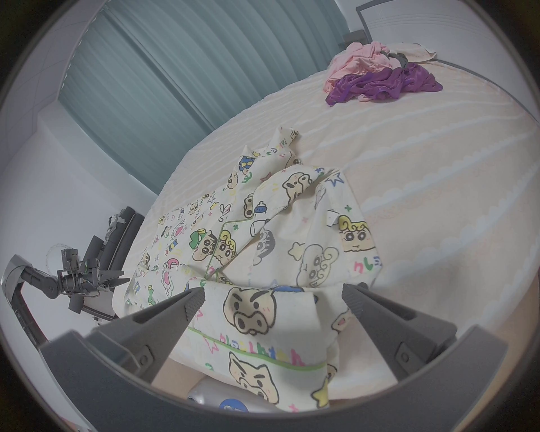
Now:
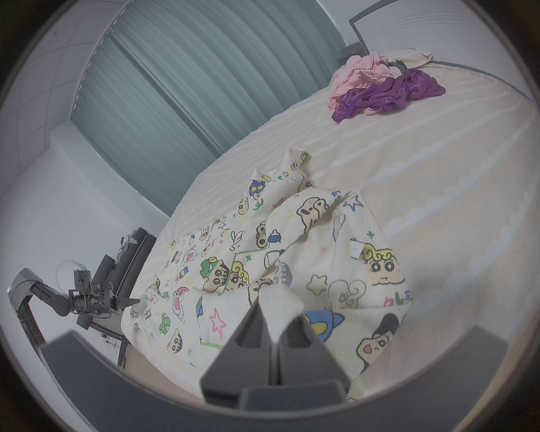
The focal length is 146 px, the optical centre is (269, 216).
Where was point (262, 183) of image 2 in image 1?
[252, 159]
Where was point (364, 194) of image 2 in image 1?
[346, 172]
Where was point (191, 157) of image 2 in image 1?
[180, 133]
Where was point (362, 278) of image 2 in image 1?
[336, 246]
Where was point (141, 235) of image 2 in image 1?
[129, 214]
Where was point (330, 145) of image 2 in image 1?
[320, 126]
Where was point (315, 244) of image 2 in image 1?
[298, 215]
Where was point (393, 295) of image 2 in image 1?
[362, 260]
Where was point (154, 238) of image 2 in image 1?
[142, 216]
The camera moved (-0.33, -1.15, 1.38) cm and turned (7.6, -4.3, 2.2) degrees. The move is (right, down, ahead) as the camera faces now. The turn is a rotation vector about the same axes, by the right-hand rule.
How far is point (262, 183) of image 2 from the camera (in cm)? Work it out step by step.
Match in image 1: (252, 159)
Lens distortion: small
Corrected for the turn = (252, 159) rotated by (-7.6, 4.3, -2.2) degrees = (262, 181)
Shift in y = 181 - 183 = -2 px, too small to triangulate
Depth by eye ~ 31.5 cm
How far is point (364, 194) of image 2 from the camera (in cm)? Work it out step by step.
Match in image 1: (346, 172)
Lens distortion: too large to triangulate
Depth by eye ~ 16.5 cm
